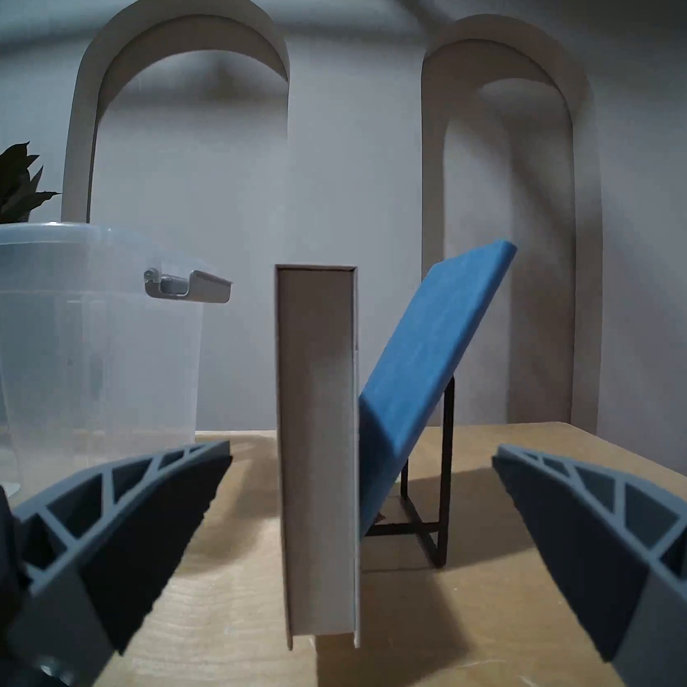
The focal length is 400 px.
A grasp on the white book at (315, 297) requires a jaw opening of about 1.2 in.
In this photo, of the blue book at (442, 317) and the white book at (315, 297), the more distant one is the blue book.
